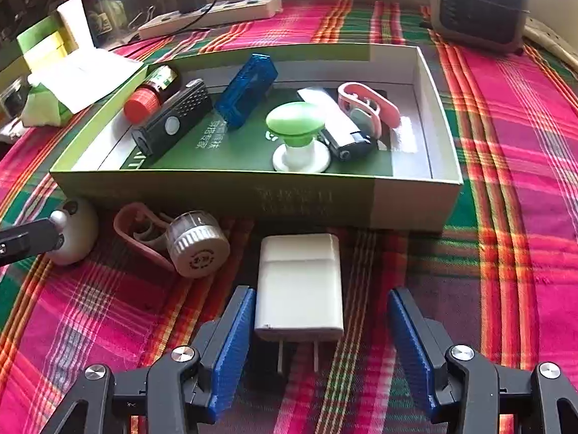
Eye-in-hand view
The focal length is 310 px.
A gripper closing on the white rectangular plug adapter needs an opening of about 3.2 cm.
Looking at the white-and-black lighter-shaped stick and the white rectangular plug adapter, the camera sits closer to the white rectangular plug adapter.
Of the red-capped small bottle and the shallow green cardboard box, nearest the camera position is the shallow green cardboard box.
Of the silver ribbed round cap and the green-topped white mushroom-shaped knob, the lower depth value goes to the silver ribbed round cap.
